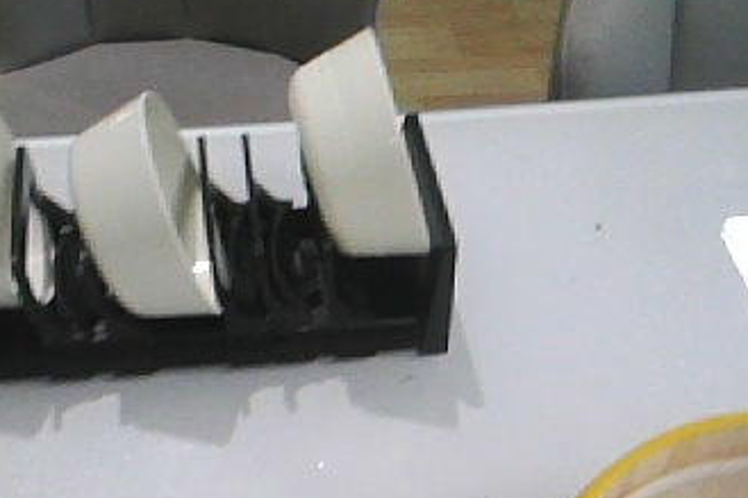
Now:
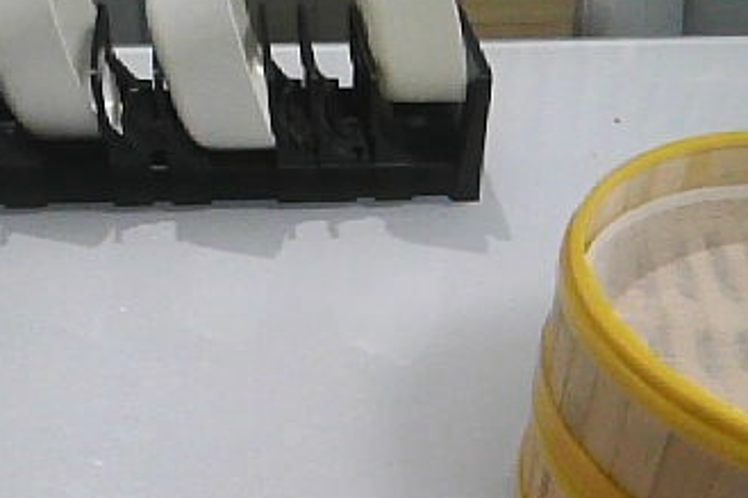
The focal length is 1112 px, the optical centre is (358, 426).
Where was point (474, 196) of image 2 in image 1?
[443, 348]
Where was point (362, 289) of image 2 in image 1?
[320, 487]
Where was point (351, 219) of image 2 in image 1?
[310, 383]
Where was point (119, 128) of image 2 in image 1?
[47, 291]
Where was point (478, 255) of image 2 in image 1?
[446, 431]
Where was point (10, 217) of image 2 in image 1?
out of view
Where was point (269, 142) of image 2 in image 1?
[214, 310]
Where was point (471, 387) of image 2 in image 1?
out of view
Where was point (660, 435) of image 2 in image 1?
out of view
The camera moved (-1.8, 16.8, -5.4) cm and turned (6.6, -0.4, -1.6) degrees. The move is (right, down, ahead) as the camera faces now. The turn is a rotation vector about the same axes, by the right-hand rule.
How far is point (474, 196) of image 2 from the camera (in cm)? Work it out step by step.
Same point in image 1: (443, 348)
Lens distortion: small
With the camera's turn undone = (443, 348) rotated by (-6.6, 0.4, 1.6) degrees = (451, 479)
Parallax in y = 479 - 196 = 283 px
Pixels from centre = 479 - 426 = 53 px
Depth = (focal length * move down - pixels from centre * move ahead) / parallax = (1112 * 16.8 - 53 * (-5.4)) / 283 = (18681.6 - (-286.2)) / 283 = 18967.8 / 283 = 67.0 cm
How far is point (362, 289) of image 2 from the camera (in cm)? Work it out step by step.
Same point in image 1: (320, 487)
Lens distortion: small
With the camera's turn undone = (320, 487) rotated by (-6.6, 0.4, 1.6) degrees = (324, 616)
Parallax in y = 616 - 289 = 327 px
Pixels from centre = 616 - 426 = 190 px
Depth = (focal length * move down - pixels from centre * move ahead) / parallax = (1112 * 16.8 - 190 * (-5.4)) / 327 = (18681.6 - (-1026)) / 327 = 19707.6 / 327 = 60.3 cm
